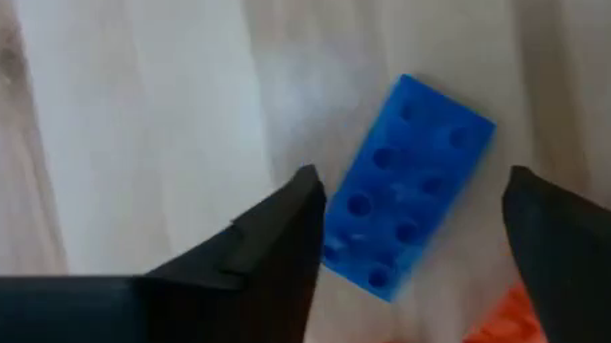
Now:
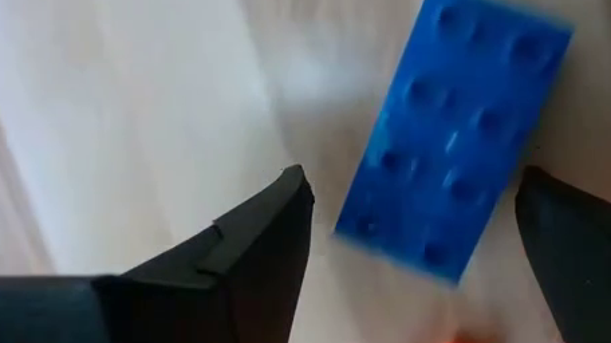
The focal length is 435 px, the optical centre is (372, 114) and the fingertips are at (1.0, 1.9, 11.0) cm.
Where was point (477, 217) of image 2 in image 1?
[414, 253]
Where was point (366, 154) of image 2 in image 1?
[337, 195]
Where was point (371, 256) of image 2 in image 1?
[332, 274]
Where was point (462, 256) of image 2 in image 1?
[400, 281]
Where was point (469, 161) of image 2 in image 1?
[413, 210]
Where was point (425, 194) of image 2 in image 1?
[377, 232]
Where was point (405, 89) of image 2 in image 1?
[372, 152]
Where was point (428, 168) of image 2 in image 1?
[382, 213]
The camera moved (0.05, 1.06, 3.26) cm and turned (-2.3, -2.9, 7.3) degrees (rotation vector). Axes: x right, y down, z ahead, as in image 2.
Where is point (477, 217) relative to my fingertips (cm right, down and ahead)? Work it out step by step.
In image 1: (414, 253)
Lens distortion: small
Corrected for the turn = (414, 253) rotated by (2.3, 2.9, -7.3) degrees = (452, 227)
Shift in x = 452 - 477 = -25 px
Pixels from centre = 452 - 372 = 80 px
Depth = (focal length · move right - pixels from centre · move ahead) / shift = (435 · 0.05 - 80 · 3.26) / (-25) = (21.75 - 260.8) / (-25) = -239.05 / (-25) = 9.6 cm
Right of the camera = (x - centre x) · depth / focal length = (477 - 372) · 9.6 / 435 = 2.3 cm
Down from the camera = (y - centre y) · depth / focal length = (217 - 114) · 9.6 / 435 = 2.3 cm
From the fingertips = (right, down, depth) - fingertips = (2.3, 2.3, 9.6) - (1.0, 1.9, 11.0) = (1.3, 0.4, -1.4) cm
Between the fingers? yes
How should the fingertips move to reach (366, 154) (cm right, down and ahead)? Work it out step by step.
In image 1: (337, 195)
Lens distortion: small
Corrected for the turn = (337, 195) rotated by (2.3, 2.9, -7.3) degrees = (369, 179)
Shift in y = 179 - 154 = 25 px
Pixels from centre = 179 - 114 = 65 px
Depth = (focal length · move down - pixels from centre · move ahead) / shift = (435 · 1.06 - 65 · 3.26) / 25 = (461.1 - 211.9) / 25 = 249.2 / 25 = 10.0 cm
Right of the camera = (x - centre x) · depth / focal length = (366 - 372) · 10.0 / 435 = -0.1 cm
Down from the camera = (y - centre y) · depth / focal length = (154 - 114) · 10.0 / 435 = 0.9 cm
From the fingertips = (right, down, depth) - fingertips = (-0.1, 0.9, 10.0) - (1.0, 1.9, 11.0) = (-1.1, -1.0, -1.0) cm
Between the fingers? maybe
